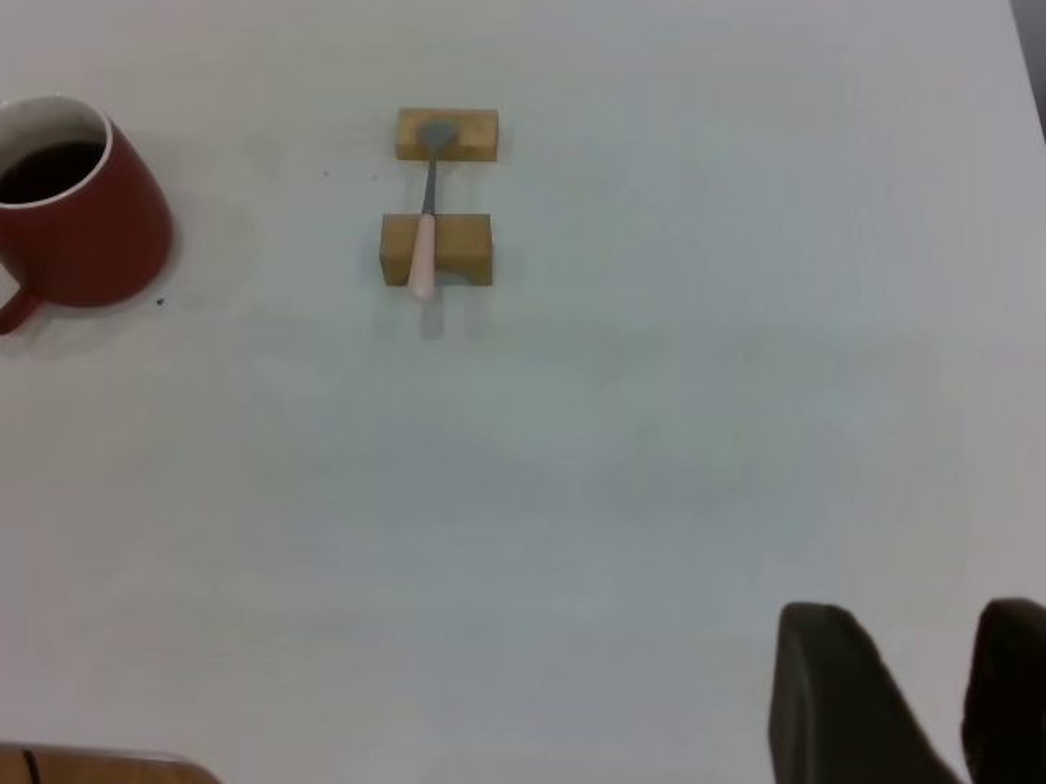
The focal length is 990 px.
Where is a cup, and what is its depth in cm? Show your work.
Pixel: (74, 221)
Endpoints: (87, 105), (87, 307)
Size in the image = 307 − 105 = 202 px
True size ≈ 10.7 cm
Depth = focal length × true size / size in the image = 990 × 10.7 / 202 = 52.4 cm
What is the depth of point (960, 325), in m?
0.564
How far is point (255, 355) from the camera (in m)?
0.545
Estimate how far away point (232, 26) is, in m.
0.669
